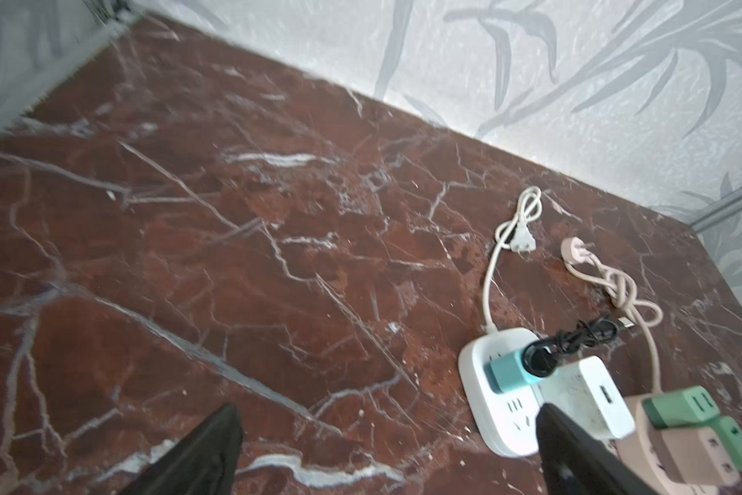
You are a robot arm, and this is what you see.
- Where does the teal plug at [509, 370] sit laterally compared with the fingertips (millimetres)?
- 100 millimetres right.
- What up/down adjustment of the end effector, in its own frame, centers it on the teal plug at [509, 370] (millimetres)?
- 99 millimetres down.
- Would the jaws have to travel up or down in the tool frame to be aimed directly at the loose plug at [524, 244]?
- Down.
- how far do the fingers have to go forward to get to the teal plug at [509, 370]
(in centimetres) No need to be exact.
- Approximately 11 centimetres.
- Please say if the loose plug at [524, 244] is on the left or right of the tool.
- Right.
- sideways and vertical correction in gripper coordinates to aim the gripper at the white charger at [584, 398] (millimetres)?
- 156 millimetres right, 112 millimetres down.
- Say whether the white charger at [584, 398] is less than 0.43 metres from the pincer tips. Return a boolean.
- True
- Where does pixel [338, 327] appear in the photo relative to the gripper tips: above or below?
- Above.
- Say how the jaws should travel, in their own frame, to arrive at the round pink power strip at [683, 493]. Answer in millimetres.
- 286 millimetres right, 231 millimetres down, 91 millimetres forward.
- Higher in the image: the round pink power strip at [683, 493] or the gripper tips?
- The gripper tips.
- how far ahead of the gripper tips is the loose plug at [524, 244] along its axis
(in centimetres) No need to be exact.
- Approximately 30 centimetres.
